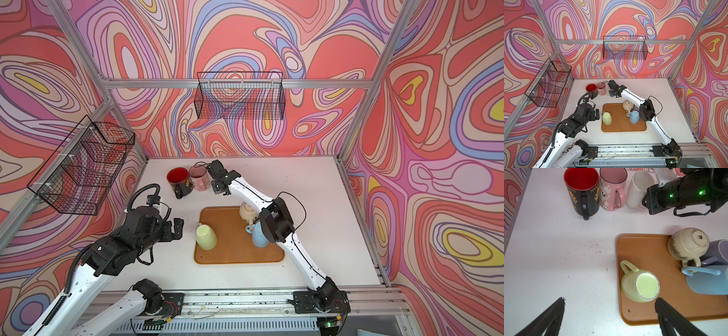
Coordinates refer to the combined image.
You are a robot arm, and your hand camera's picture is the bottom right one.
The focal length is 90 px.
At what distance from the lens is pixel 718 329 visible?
1.042 ft

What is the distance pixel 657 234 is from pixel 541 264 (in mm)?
429

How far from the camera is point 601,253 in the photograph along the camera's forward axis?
0.326 metres

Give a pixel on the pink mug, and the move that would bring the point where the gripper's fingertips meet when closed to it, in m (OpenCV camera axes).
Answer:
(611, 189), offset (-0.008, -0.229, 0.192)

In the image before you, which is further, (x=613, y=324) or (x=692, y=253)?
(x=692, y=253)

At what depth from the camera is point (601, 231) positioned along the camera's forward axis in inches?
13.81

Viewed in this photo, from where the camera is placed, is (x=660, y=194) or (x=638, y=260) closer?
(x=660, y=194)

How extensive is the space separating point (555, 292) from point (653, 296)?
269 mm

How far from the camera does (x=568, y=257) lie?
0.304m

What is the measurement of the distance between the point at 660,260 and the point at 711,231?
29.0 centimetres

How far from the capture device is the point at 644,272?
0.726ft

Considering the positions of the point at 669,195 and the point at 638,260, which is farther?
the point at 638,260

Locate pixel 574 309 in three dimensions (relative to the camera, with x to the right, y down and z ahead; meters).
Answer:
(-0.120, 0.156, 0.265)

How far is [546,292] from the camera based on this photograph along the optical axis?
0.866 ft

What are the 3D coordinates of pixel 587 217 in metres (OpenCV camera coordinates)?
(-0.088, -0.099, 0.281)

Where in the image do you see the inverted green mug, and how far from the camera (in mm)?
(639, 284), 213 mm

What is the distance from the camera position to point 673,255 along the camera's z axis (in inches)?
13.76

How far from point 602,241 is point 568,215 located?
0.164 m

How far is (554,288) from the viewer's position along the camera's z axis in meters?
0.271
